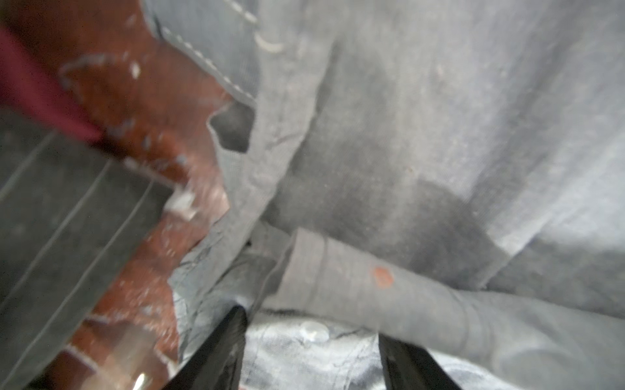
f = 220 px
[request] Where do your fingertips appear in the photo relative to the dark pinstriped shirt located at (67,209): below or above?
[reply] Below.
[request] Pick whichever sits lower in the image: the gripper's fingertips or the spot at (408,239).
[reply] The gripper's fingertips.
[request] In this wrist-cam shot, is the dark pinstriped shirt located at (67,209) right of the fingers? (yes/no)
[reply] No.
